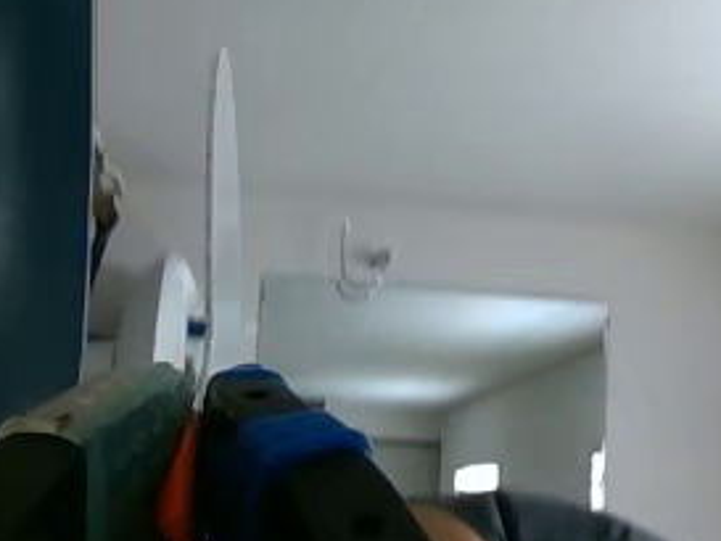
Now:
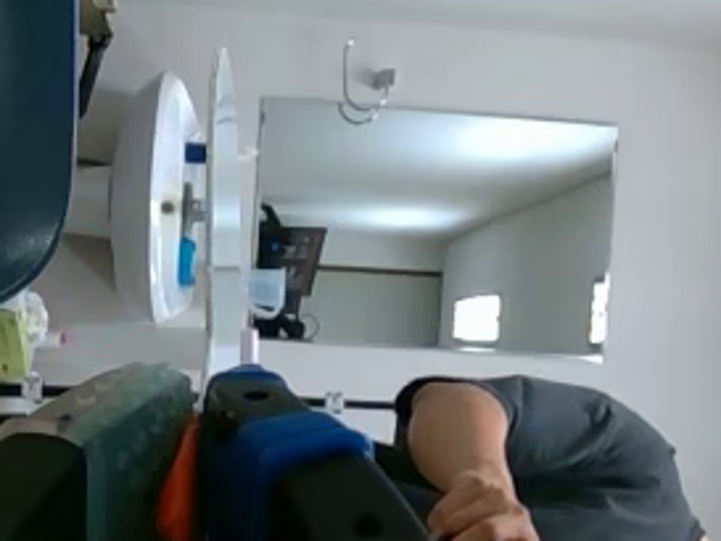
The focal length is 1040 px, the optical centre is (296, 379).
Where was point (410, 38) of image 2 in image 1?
[406, 219]
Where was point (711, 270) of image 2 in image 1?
[706, 442]
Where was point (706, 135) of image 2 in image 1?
[694, 311]
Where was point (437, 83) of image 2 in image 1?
[431, 260]
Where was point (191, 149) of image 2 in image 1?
[193, 325]
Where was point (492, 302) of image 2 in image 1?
[491, 470]
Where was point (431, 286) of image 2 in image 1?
[430, 455]
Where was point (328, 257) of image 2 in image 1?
hidden
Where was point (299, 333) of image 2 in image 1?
hidden
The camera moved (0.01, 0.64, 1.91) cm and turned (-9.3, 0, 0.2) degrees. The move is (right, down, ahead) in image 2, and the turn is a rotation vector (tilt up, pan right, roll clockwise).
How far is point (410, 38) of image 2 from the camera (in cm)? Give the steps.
Match in image 1: (406, 219)
Lens distortion: small
With the camera's turn undone = (406, 219) rotated by (9.3, 0, -0.2) degrees = (409, 40)
Disparity in y = 40 − 38 = 2 px, too small to triangulate
Estimated depth ≈ 251.4 cm
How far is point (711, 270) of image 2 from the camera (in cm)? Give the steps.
Match in image 1: (706, 442)
Lens distortion: small
With the camera's turn undone = (706, 442) rotated by (9.3, 0, -0.2) degrees = (707, 271)
Disparity in x = 707 − 711 = -4 px, too small to triangulate
Estimated depth ≈ 252.3 cm
